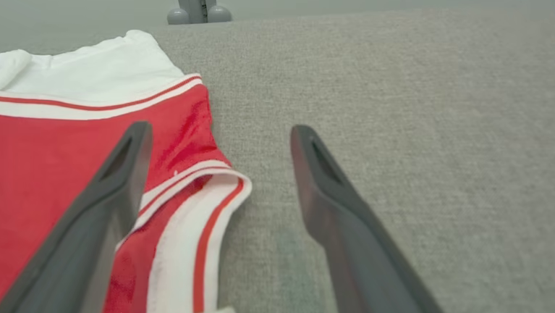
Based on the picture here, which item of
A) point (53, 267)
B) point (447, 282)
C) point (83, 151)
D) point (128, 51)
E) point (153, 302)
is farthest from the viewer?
point (128, 51)

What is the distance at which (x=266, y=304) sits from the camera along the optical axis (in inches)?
5.06

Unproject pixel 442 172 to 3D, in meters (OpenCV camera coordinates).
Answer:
(0.071, 0.006, 0.167)

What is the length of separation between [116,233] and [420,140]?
14.7cm

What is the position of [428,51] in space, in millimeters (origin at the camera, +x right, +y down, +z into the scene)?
(96, -68, 237)

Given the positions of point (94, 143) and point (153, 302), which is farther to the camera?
point (94, 143)

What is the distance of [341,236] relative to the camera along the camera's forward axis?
0.260ft

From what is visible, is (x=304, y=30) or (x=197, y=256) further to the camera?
(x=304, y=30)

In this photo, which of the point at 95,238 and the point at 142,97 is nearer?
the point at 95,238

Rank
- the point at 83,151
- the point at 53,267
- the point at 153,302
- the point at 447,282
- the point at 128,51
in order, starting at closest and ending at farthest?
the point at 53,267 < the point at 153,302 < the point at 447,282 < the point at 83,151 < the point at 128,51

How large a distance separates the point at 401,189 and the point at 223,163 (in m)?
0.076

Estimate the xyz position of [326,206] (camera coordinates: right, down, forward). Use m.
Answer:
(0.011, 0.011, 0.085)

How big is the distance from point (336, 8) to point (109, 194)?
1.831 feet

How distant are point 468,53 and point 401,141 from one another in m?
0.101

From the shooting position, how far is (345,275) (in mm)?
76

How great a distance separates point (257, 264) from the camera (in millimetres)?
138

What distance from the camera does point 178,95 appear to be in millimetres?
186

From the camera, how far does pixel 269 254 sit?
140 millimetres

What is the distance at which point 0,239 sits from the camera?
133mm

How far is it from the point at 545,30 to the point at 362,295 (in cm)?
27.3

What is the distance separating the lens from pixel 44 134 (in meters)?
0.170

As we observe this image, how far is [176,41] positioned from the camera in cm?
26.1

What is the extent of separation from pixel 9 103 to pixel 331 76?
7.48 inches
